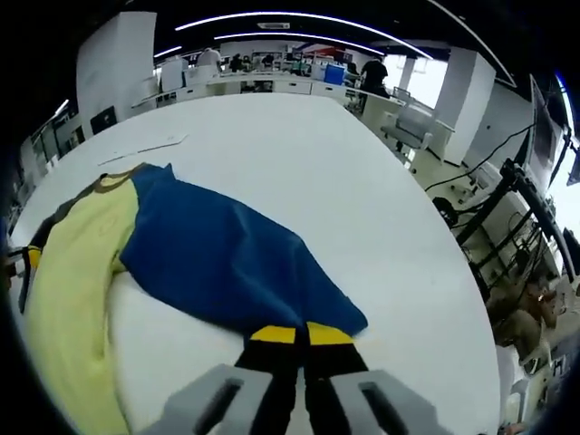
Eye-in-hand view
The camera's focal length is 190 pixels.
* **the blue sleeve near column 218, row 262 range from camera:** 14.4 centimeters
* **the surface at column 182, row 91 depth estimate:** 132.1 centimeters
* **the surface at column 452, row 175 z-depth:** 223.9 centimeters
* **the surface at column 442, row 324 ↔ the blue sleeve near column 218, row 262 distance:** 21.3 centimeters
* **the surface at column 442, row 324 camera range:** 12.8 centimeters
* **the surface at column 391, row 314 depth from viewpoint:** 13.7 centimeters
* **distance the surface at column 328, row 299 to the surface at column 452, row 175:** 341.3 centimeters
